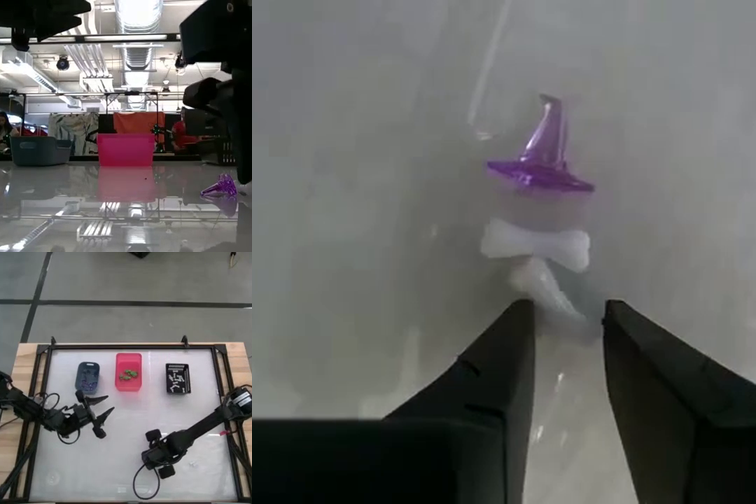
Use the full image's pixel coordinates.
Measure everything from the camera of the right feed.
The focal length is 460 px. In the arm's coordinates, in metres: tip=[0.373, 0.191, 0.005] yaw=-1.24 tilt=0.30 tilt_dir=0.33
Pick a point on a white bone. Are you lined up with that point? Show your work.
White bone: pixel (548, 286)
Going straight down, the gripper lands at: (578, 327)
Error right in the picture ≈ -0.007 m
Error up in the picture ≈ 0.010 m
Picture right, in the arm's axes = (cos(yaw), sin(yaw)) = (cos(-1.24), sin(-1.24)) = (0.325, -0.946)
Picture up, in the arm's axes = (-sin(yaw), cos(yaw)) = (0.946, 0.325)
Move = error right * picture right + error up * picture up = -0.007 * (0.325, -0.946) + 0.010 * (0.946, 0.325) = (0.007, 0.010) m
Target = tip + move = (0.373, 0.191) + (0.007, 0.010) = (0.380, 0.201) m
Distance to move = sqrt(0.007^2 + 0.010^2) = 0.012 m
Lined up (within 0.02 m)? 0.012 < 0.02, so yes
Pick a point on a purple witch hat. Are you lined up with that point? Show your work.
Purple witch hat: pixel (543, 151)
Going straight down, the gripper lands at: (578, 327)
Error right in the picture ≈ -0.009 m
Error up in the picture ≈ 0.042 m
Picture right, in the arm's axes = (cos(yaw), sin(yaw)) = (cos(-1.24), sin(-1.24)) = (0.325, -0.946)
Picture up, in the arm's axes = (-sin(yaw), cos(yaw)) = (0.946, 0.325)
Move = error right * picture right + error up * picture up = -0.009 * (0.325, -0.946) + 0.042 * (0.946, 0.325) = (0.037, 0.022) m
Target = tip + move = (0.373, 0.191) + (0.037, 0.022) = (0.410, 0.213) m
Distance to move = sqrt(0.037^2 + 0.022^2) = 0.043 m
Lined up (within 0.02 m)? 0.043 >= 0.02, so no
